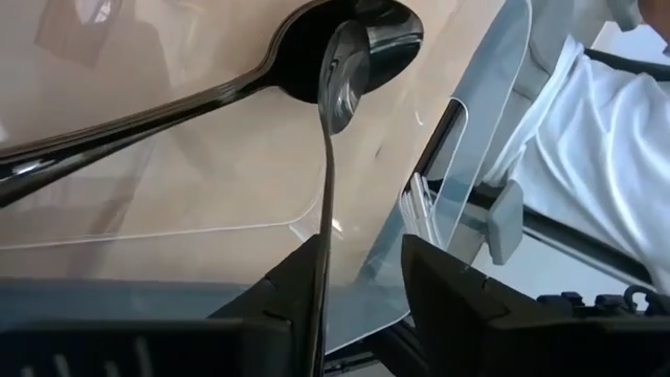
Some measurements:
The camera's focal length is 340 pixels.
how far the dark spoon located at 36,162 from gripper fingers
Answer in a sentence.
Measured from the fingertips, the dark spoon located at 36,162 is 11.1 cm away.
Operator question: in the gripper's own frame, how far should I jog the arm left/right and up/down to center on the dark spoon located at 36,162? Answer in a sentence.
Aligning the claw with the dark spoon located at 36,162 in the gripper frame takes 10.7 cm to the left and 2.7 cm up.
